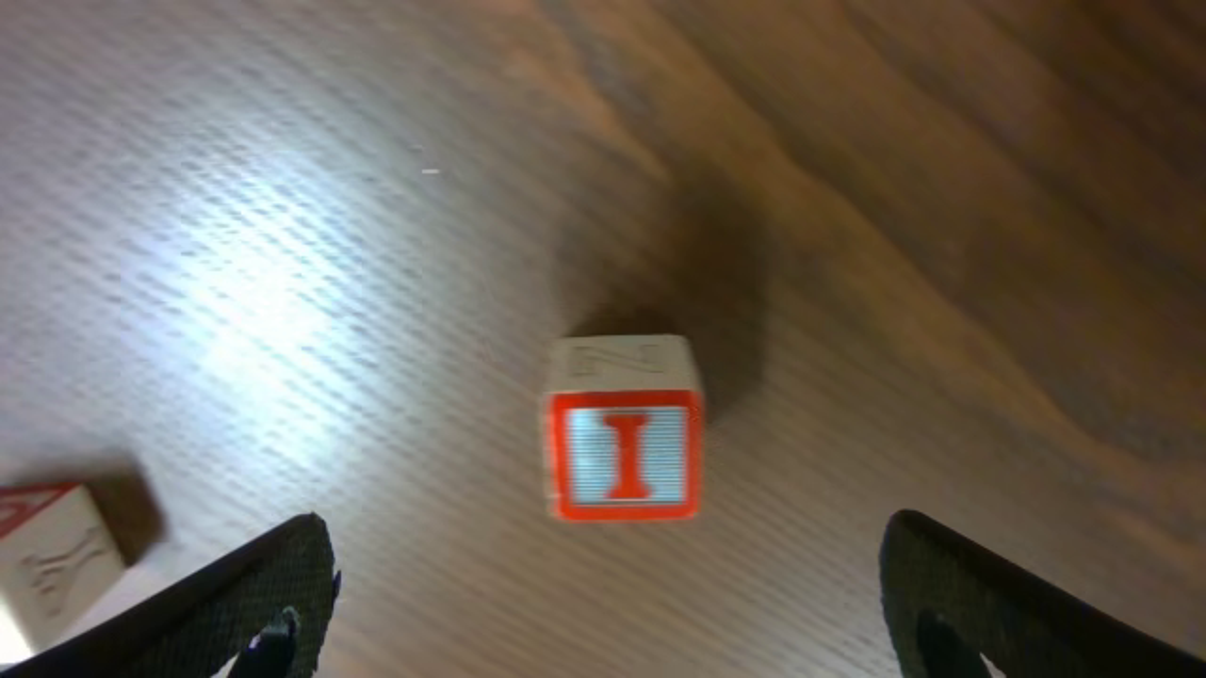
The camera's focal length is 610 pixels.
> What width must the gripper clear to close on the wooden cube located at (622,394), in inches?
about 1.2in
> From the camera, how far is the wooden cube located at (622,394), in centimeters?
about 11.7cm
